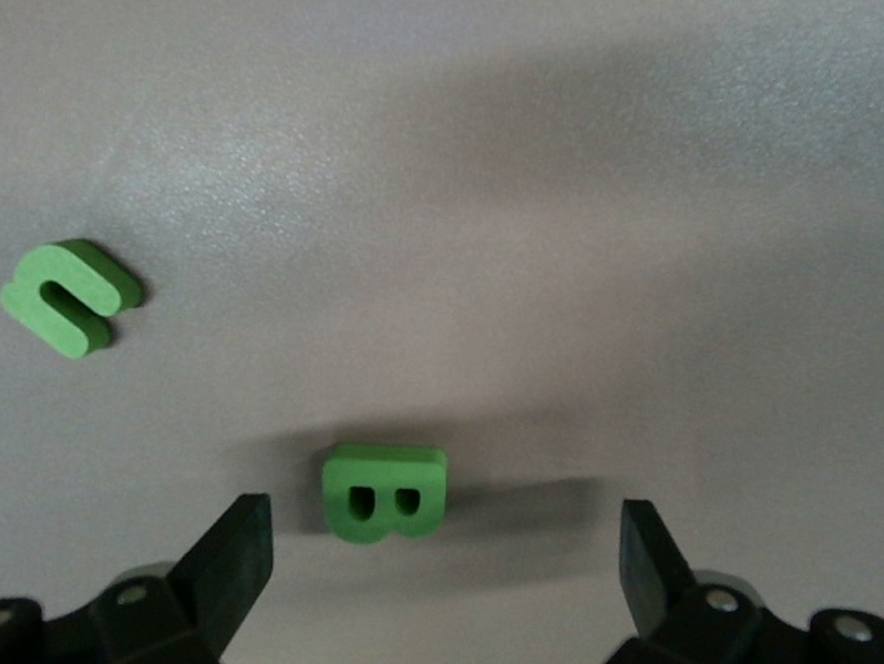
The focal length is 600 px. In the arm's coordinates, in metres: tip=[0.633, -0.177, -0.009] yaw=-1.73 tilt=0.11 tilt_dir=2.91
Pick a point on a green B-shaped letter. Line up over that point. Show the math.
Green B-shaped letter: pixel (383, 489)
Spot straight below the gripper: (447, 527)
Gap right in the image ≈ -0.014 m
Gap up in the image ≈ 0.020 m
Image right, in the arm's axes = (cos(yaw), sin(yaw)) = (cos(-1.73), sin(-1.73)) = (-0.159, -0.987)
Image up, in the arm's axes = (-sin(yaw), cos(yaw)) = (0.987, -0.159)
Move = gap right × image right + gap up × image up = -0.014 × (-0.159, -0.987) + 0.020 × (0.987, -0.159) = (0.022, 0.011) m
Goal = tip + move = (0.633, -0.177) + (0.022, 0.011) = (0.655, -0.166) m
Length of the move = √(0.022² + 0.011²) = 0.025 m
Lined up before the move (within 0.02 m)? 0.025 ≥ 0.02, so no
